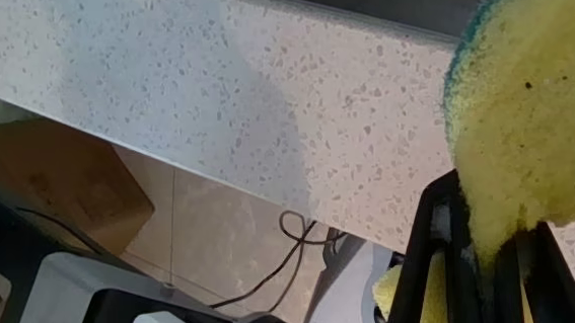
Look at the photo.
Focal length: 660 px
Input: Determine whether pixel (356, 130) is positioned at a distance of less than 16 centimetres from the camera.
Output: No
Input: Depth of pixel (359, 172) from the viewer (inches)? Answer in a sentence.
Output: Pixel (359, 172) lies at roughly 12.3 inches from the camera.
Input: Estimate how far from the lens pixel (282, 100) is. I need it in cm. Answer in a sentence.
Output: In this image, the depth of pixel (282, 100) is roughly 33.3 centimetres.
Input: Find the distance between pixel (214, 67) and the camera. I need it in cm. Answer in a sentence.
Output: From the lens, pixel (214, 67) is about 35.5 centimetres away.
